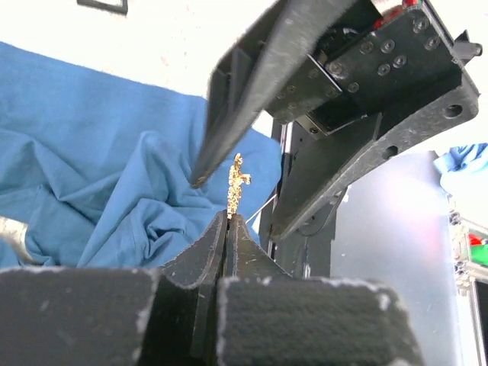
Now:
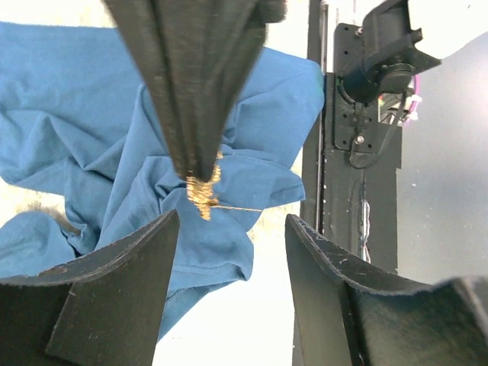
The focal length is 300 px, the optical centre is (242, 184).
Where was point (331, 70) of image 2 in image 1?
[288, 151]
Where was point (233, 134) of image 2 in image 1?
[207, 190]
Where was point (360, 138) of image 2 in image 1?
[307, 210]
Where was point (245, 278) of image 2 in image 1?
hidden
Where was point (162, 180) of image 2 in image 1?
[154, 222]
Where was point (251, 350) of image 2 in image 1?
out of view
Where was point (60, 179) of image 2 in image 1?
[28, 206]
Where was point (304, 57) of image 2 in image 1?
[269, 137]
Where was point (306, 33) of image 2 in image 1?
[272, 118]
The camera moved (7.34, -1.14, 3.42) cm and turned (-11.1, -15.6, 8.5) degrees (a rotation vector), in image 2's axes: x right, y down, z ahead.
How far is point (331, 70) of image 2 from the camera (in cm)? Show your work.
In image 1: (288, 151)
Lens distortion: small
Without the rotation = (288, 151) rotated by (11.1, 15.6, -8.5) degrees = (371, 70)
Shift in x = 371 - 331 = 40 px
Pixels from centre = 371 - 242 = 129 px
Depth = (focal length * move right - pixels from centre * move ahead) / shift = (300 * 7.34 - 129 * 3.42) / 40 = (2202 - 441.18) / 40 = 1760.82 / 40 = 44.0 cm
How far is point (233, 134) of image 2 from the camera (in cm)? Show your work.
In image 1: (207, 190)
Lens distortion: small
Without the rotation = (207, 190) rotated by (11.1, 15.6, -8.5) degrees = (286, 130)
Shift in x = 286 - 233 = 53 px
Pixels from centre = 286 - 242 = 44 px
Depth = (focal length * move right - pixels from centre * move ahead) / shift = (300 * 7.34 - 44 * 3.42) / 53 = (2202 - 150.48) / 53 = 2051.52 / 53 = 38.7 cm
